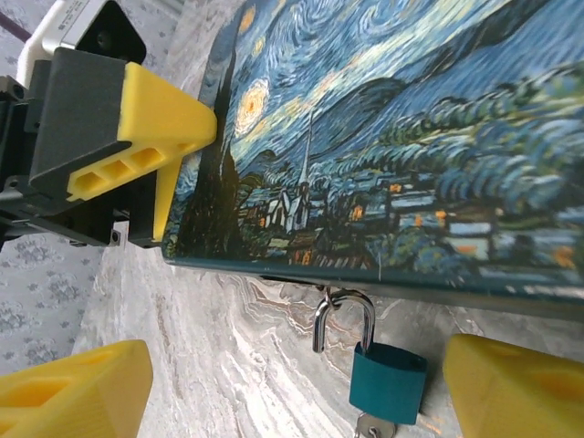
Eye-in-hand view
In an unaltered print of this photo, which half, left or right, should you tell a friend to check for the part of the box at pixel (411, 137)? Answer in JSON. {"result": "right"}
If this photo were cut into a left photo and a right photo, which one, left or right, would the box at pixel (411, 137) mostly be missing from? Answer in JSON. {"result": "left"}
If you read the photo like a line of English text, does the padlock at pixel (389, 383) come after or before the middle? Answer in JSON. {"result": "after"}
